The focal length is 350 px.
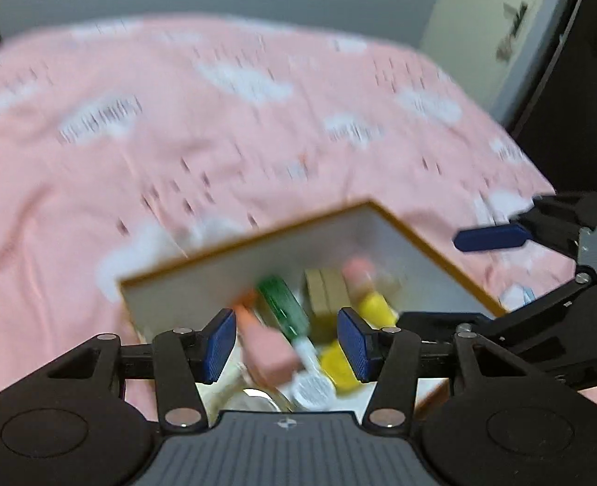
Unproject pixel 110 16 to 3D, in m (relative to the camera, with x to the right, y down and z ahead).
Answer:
(-1.047, -1.264, 1.423)

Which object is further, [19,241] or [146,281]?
[19,241]

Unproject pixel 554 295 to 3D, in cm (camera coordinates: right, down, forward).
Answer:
(11.5, 2.4, 12.4)

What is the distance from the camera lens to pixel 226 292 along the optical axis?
1.168 feet

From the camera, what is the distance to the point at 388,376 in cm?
7.9

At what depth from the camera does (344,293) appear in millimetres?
364

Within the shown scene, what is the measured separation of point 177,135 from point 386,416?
1.858 ft

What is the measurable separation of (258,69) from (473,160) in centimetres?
59.1

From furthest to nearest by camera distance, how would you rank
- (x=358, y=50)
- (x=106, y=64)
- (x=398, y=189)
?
1. (x=358, y=50)
2. (x=106, y=64)
3. (x=398, y=189)

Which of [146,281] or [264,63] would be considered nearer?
[146,281]

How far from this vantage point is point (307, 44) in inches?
40.91

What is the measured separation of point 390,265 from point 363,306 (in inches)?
2.30

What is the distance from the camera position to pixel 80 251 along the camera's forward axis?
1.134ft

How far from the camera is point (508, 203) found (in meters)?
0.568

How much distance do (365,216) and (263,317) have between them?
6.80 inches

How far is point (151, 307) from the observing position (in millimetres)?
301

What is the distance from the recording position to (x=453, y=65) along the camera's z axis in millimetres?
2071

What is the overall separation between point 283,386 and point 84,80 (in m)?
0.662

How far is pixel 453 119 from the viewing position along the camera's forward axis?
34.83 inches

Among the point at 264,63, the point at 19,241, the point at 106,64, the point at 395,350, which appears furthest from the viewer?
the point at 264,63

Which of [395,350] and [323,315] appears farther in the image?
[323,315]

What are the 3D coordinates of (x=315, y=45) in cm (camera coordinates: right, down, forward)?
(6.4, -67.2, 105.1)

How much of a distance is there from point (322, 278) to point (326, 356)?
3.33 inches
